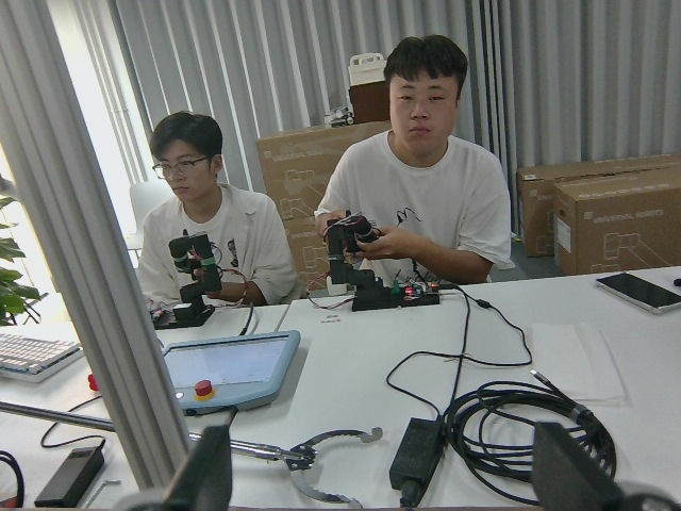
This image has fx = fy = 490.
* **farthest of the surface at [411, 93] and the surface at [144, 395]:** the surface at [411, 93]
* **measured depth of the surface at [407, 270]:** 57.3 inches
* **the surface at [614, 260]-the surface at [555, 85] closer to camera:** the surface at [614, 260]
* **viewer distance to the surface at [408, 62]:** 46.0 inches
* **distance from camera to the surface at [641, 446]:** 24.8 inches
